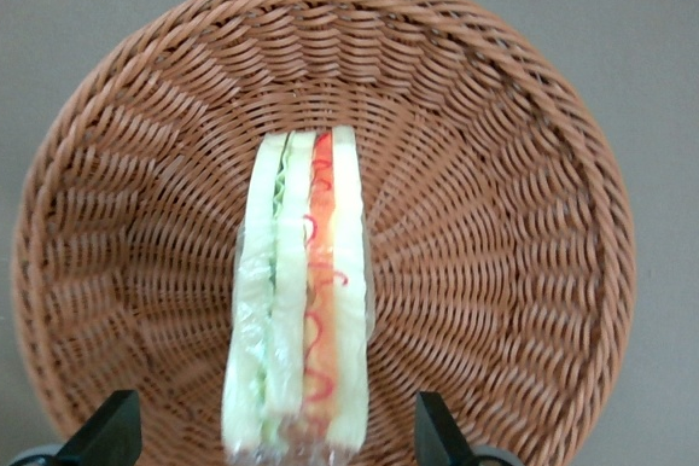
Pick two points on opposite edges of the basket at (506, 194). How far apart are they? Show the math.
Real size ≈ 28.6 cm
Edge pixels: (15, 250), (633, 250)
Size in pixels = 633 - 15 = 618 px
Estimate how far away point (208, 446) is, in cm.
26.6
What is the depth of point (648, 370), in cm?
28.5
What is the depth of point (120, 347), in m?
0.256
